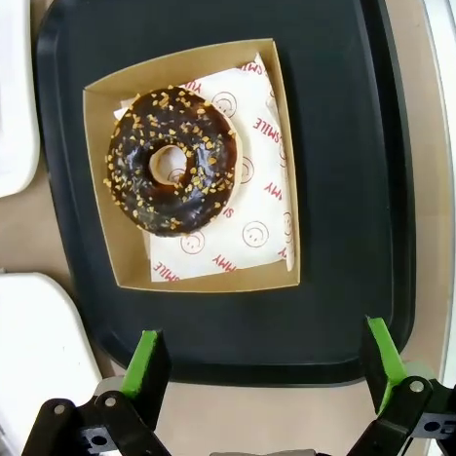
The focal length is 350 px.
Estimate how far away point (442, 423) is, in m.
0.08
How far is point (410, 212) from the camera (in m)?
0.20
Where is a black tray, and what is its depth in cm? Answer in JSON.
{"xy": [282, 336], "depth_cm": 25.5}
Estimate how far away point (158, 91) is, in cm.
19.9
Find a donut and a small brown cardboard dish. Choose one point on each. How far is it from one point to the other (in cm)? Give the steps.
Donut: pixel (165, 119), depth: about 19.7 cm
Small brown cardboard dish: pixel (175, 68), depth: about 20.4 cm
Gap in the image plane: about 3.7 cm
Depth gap = 20.4 - 19.7 = 0.7 cm
Total distance = sqrt(gap in the image plane^2 + depth gap^2) = sqrt(3.7^2 + 0.7^2) = 3.8 cm
